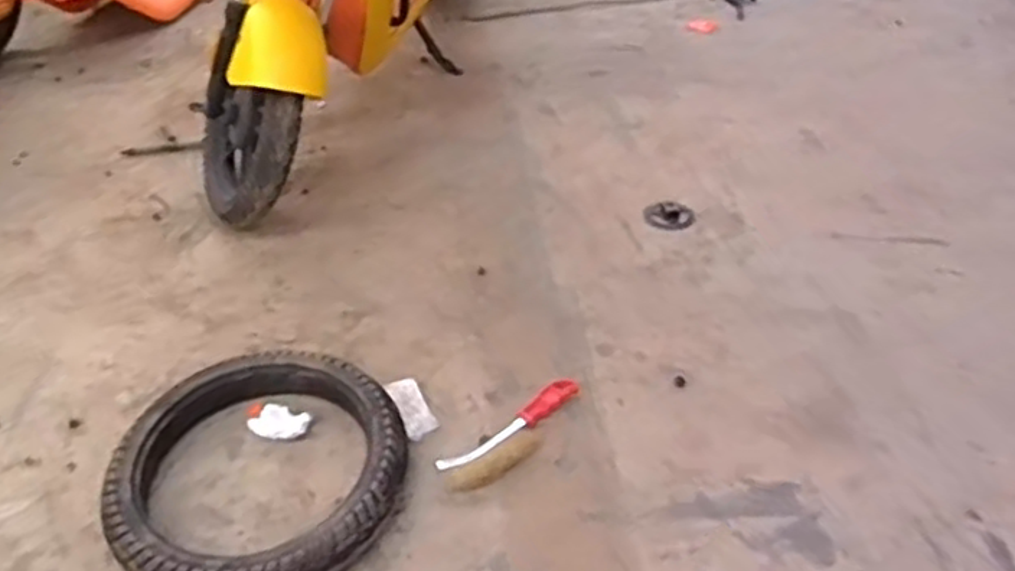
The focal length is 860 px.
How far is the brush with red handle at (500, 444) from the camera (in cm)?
110.0
